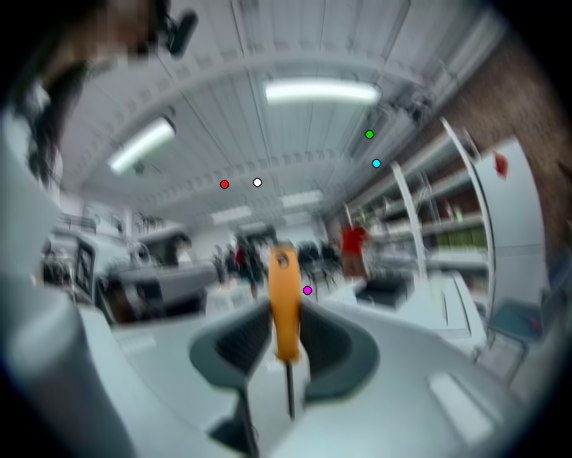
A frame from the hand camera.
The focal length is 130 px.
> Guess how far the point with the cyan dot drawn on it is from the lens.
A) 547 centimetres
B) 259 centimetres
B
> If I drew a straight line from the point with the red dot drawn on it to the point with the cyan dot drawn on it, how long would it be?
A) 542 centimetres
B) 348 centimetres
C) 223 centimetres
B
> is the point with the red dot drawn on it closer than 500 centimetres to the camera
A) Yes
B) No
A
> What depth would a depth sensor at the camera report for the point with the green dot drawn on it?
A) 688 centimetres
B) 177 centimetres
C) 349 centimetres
B
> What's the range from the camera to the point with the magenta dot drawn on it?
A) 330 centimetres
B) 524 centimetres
A
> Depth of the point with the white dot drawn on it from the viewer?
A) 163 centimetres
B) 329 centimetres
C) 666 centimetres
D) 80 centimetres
B
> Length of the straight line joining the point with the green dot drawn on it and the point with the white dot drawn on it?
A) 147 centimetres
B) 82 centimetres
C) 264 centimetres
C
